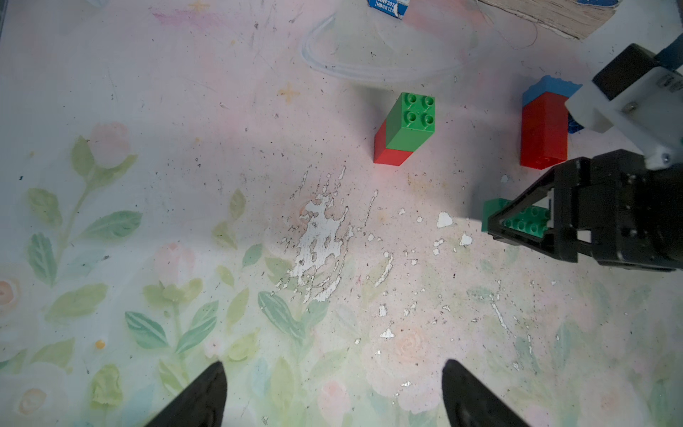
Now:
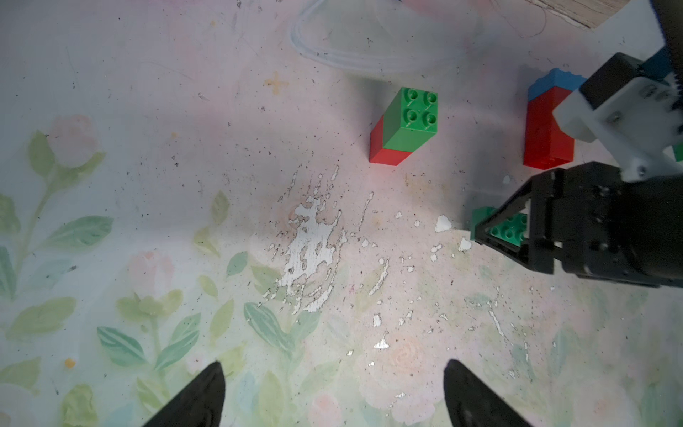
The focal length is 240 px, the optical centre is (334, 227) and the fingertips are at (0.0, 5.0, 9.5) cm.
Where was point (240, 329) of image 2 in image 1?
[254, 316]
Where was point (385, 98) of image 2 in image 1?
[388, 104]
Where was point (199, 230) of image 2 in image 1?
[218, 224]
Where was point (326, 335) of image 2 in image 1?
[334, 323]
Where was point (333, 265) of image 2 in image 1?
[341, 258]
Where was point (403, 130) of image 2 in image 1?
[404, 130]
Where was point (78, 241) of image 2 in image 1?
[111, 233]
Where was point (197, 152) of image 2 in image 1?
[218, 154]
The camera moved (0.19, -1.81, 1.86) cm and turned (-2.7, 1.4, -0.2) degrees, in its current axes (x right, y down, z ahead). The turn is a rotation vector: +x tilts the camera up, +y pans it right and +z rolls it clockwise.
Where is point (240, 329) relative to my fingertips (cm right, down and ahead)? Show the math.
In image 1: (254, 316)
Lens distortion: small
Corrected for the turn = (254, 316) rotated by (2.7, -1.4, 0.2) degrees = (248, 304)
Disparity in y = 304 - 329 = -25 px
Pixels from centre = 304 - 227 = 77 px
Depth = (focal length * move down - pixels from centre * move ahead) / disparity = (240 * (-1.81) - 77 * 1.86) / (-25) = (-434.4 - 143.22) / (-25) = -577.62 / (-25) = 23.1 cm
Right of the camera ≈ -9.0 cm
Down from the camera ≈ 9.1 cm
From the fingertips = (right, down, depth) - fingertips = (-9.0, 9.1, 23.1) - (0.0, 5.0, 9.5) = (-9.0, 4.1, 13.6) cm
Between the fingers? no
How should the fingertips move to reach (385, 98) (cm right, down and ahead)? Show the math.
In image 1: (388, 104)
Lens distortion: small
Corrected for the turn = (388, 104) rotated by (2.7, -1.4, 0.2) degrees = (384, 90)
Disparity in y = 90 - 98 = -8 px, too small to triangulate
Depth by eye ≈ 27.0 cm
Right of the camera ≈ 5.8 cm
Down from the camera ≈ -13.7 cm
From the fingertips = (right, down, depth) - fingertips = (5.8, -13.7, 27.0) - (0.0, 5.0, 9.5) = (5.8, -18.7, 17.5) cm
Between the fingers? no
